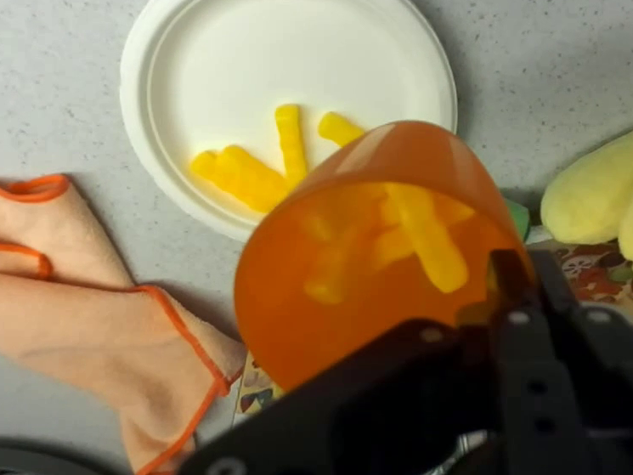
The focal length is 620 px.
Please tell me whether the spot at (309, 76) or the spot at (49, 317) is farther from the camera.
Of the two, the spot at (309, 76) and the spot at (49, 317), the farther is the spot at (49, 317).
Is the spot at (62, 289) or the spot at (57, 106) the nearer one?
The spot at (62, 289) and the spot at (57, 106) differ in depth, and the closer of them is the spot at (57, 106).
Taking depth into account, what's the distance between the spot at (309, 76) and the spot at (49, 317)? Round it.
distance from the spot at (309, 76) to the spot at (49, 317) is roughly 23 cm
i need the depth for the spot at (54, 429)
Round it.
The z-distance from the camera to the spot at (54, 429) is 54 cm.
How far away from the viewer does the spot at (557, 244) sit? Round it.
The spot at (557, 244) has a depth from the camera of 37 cm.
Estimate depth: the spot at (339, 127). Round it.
The estimated depth of the spot at (339, 127) from the camera is 34 cm.
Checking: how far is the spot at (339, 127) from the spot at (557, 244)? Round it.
The spot at (339, 127) and the spot at (557, 244) sit about 15 cm from each other.
